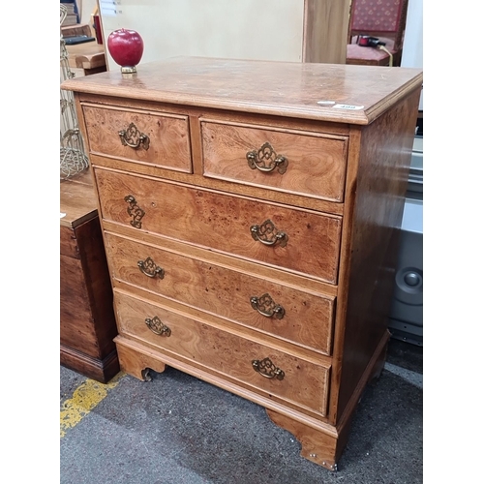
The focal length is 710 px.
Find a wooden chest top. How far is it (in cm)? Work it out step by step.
Pixel: (262, 86)
Edge pixels: (68, 80), (419, 83)
Apparent span = √((419 − 68)² + (83 − 80)²) = 351 px
True span ≈ 67.2 cm
Distance from the camera = focal length × true span ÷ apparent span = 710 × 67.2 ÷ 351 = 135.9 cm
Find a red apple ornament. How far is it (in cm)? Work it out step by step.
Pixel: (126, 48)
Edge pixels: (120, 29), (133, 72)
Apparent span = √((133 − 120)² + (72 − 29)²) = 45 px
True span ≈ 9.1 cm
Distance from the camera = focal length × true span ÷ apparent span = 710 × 9.1 ÷ 45 = 143.6 cm
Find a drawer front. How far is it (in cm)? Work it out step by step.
Pixel: (224, 224)
Edge pixels: (98, 191), (338, 253)
Apparent span = √((338 − 98)² + (253 − 191)²) = 248 px
True span ≈ 48.7 cm
Distance from the camera = focal length × true span ÷ apparent span = 710 × 48.7 ÷ 248 = 139.4 cm
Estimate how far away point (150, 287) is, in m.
1.609
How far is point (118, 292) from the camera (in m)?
1.674
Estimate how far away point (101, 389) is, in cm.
175.4
